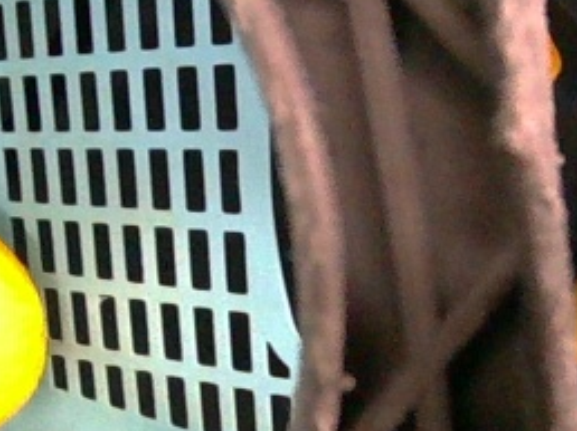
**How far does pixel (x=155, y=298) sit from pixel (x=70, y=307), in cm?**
4.3

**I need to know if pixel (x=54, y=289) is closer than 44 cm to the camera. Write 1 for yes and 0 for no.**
1

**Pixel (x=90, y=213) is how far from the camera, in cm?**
30.6

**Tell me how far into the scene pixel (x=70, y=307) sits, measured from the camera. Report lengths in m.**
0.325

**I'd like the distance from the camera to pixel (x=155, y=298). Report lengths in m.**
0.300

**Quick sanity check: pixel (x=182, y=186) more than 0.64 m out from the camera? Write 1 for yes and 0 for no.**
0

